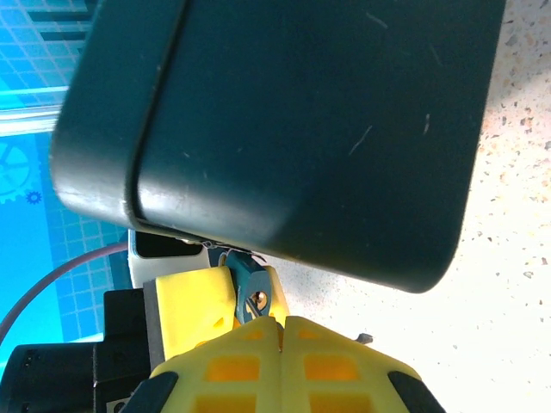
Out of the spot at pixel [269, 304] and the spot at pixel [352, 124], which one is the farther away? the spot at pixel [269, 304]
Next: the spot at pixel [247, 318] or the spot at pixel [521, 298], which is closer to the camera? the spot at pixel [247, 318]
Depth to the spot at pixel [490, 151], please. 147 mm
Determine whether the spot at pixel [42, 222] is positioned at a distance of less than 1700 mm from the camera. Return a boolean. true
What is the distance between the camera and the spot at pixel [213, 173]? 60 mm
